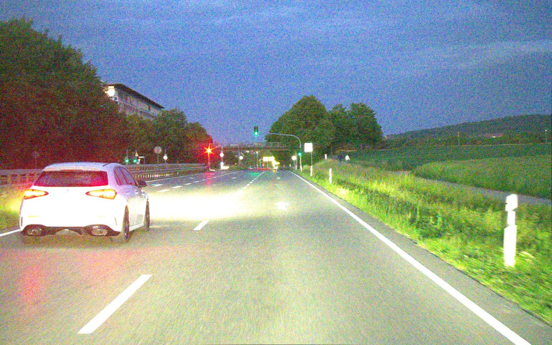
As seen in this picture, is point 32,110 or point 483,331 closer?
point 483,331

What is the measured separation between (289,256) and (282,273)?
6.95ft

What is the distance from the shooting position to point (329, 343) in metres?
8.05

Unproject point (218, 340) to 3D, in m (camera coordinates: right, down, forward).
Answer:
(-0.46, 1.41, 8.13)

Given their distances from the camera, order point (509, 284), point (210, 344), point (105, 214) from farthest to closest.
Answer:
point (105, 214) > point (509, 284) > point (210, 344)

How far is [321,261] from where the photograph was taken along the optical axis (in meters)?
14.2

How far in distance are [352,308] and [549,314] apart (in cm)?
196

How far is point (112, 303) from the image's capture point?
9.99 m

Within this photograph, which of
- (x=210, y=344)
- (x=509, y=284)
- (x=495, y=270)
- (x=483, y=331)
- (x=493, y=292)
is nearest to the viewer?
(x=210, y=344)

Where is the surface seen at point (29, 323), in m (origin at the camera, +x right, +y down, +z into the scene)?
(-2.19, 1.37, 8.79)

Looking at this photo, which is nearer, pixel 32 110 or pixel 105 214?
pixel 105 214

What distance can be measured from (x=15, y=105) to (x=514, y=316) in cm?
6492

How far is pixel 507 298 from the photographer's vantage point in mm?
10608

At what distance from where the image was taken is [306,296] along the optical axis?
420 inches

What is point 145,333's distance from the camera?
8508mm

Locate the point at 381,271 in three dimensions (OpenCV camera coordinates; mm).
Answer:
(1405, 1331, 12855)

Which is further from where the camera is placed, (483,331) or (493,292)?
(493,292)

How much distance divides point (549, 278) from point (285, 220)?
10.9 metres

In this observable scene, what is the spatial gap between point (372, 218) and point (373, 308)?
1429 centimetres

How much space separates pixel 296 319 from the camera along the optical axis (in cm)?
914

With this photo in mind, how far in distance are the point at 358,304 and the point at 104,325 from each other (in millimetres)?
2740

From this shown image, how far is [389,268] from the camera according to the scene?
13.4 metres

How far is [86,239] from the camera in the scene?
15.4 metres
